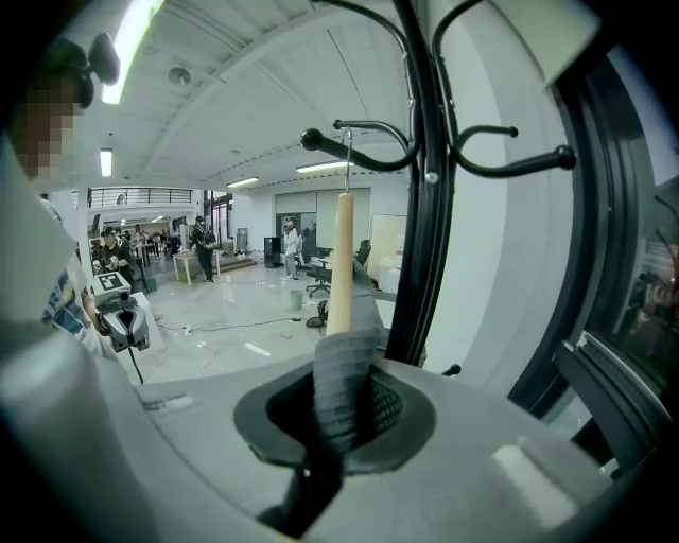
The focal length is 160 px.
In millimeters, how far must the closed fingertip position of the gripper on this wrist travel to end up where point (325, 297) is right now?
2980

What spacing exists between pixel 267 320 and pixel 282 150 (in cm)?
320.6

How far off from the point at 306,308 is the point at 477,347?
2.515m

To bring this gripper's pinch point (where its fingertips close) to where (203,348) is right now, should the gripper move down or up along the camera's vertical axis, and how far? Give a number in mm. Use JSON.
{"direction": "down", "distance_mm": 844}

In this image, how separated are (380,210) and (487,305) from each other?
12.774 ft

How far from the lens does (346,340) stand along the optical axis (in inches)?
2.83

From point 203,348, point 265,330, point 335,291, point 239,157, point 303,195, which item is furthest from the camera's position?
point 303,195

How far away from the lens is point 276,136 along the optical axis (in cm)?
211.5

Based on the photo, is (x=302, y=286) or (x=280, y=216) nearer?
(x=302, y=286)

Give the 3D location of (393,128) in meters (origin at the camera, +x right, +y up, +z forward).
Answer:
(0.073, 0.196, 0.173)

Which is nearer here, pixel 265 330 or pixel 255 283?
pixel 265 330

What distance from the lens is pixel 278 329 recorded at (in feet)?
6.466

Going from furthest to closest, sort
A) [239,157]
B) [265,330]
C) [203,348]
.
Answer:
[239,157], [265,330], [203,348]

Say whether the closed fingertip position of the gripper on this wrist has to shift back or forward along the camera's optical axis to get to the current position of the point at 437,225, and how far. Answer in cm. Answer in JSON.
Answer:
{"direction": "forward", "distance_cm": 3.3}

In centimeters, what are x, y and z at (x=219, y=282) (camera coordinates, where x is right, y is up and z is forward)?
(-298.3, -30.1, 338.5)

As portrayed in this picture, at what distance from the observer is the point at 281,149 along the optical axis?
2.601m

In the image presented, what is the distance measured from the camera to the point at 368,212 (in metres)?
3.986

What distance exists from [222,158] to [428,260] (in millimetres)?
4299

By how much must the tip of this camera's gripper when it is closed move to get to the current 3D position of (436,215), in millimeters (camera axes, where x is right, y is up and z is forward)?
(101, 106, 32)

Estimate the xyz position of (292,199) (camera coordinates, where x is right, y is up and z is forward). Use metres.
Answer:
(-1.524, 2.234, 4.717)

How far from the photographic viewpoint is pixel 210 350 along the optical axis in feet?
4.596

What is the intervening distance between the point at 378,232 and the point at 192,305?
4026 mm

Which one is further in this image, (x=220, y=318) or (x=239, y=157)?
(x=239, y=157)

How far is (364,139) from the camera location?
214.0cm

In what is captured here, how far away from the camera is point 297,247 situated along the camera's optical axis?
12.827 ft

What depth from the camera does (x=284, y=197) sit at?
15.654ft

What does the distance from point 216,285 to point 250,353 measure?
8.516 ft
